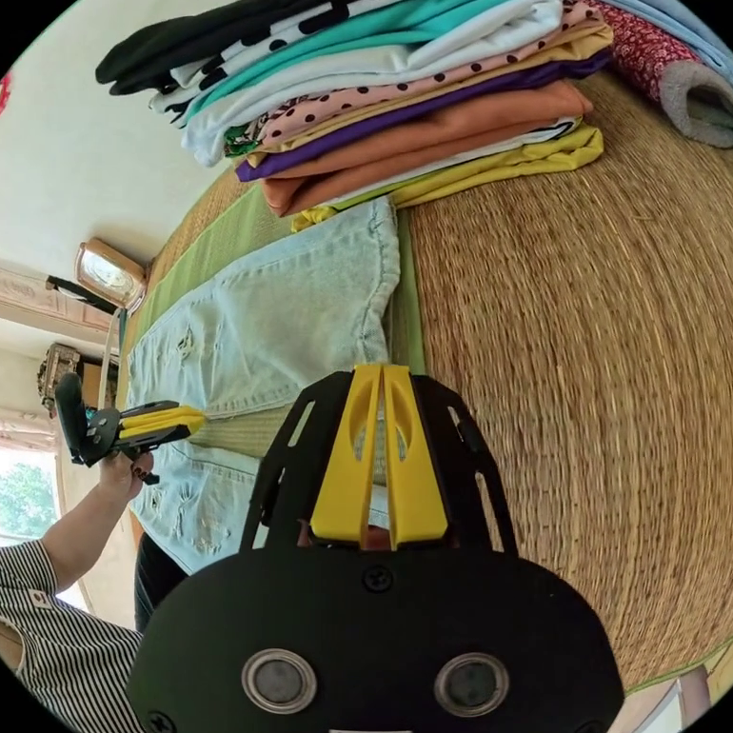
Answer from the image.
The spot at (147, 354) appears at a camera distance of 65.0 centimeters.
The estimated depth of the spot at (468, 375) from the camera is 19.4 centimeters.
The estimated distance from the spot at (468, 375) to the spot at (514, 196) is 16.8 centimeters.
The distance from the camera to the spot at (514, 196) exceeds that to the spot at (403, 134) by 3.0 centimeters.
